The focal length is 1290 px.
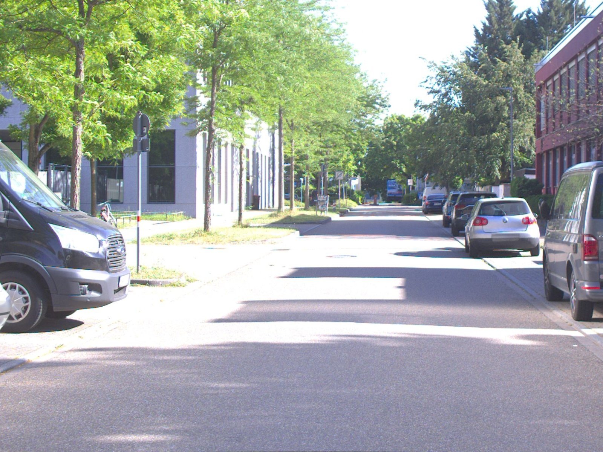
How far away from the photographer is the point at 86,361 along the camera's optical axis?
1172 cm

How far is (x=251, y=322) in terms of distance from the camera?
593 inches

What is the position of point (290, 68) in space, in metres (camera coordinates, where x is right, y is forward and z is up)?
(-0.35, 40.81, 4.96)

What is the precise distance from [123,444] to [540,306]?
11.0 metres

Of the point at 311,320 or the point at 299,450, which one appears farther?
the point at 311,320

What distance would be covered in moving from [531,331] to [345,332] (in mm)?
2192

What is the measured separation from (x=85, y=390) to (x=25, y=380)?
0.91m

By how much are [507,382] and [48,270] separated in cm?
603

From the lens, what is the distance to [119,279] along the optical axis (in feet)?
47.5

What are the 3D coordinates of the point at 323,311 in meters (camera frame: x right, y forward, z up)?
(0.29, 16.42, -1.08)

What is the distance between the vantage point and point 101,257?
48.4 ft

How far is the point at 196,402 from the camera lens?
371 inches

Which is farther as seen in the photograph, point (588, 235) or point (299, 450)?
point (588, 235)

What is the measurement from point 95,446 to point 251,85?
128 ft

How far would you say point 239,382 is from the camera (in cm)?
1041

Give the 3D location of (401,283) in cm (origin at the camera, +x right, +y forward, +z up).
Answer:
(165, 2132, -95)

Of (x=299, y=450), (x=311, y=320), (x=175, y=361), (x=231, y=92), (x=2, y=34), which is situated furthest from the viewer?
(x=231, y=92)

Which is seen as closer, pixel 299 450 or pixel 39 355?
pixel 299 450

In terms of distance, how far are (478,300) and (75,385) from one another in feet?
30.0

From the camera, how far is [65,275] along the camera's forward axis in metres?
14.2

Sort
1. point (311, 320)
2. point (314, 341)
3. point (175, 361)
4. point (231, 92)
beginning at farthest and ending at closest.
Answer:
point (231, 92) → point (311, 320) → point (314, 341) → point (175, 361)

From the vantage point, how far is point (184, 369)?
11147 mm

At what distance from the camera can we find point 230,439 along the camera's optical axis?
8066mm
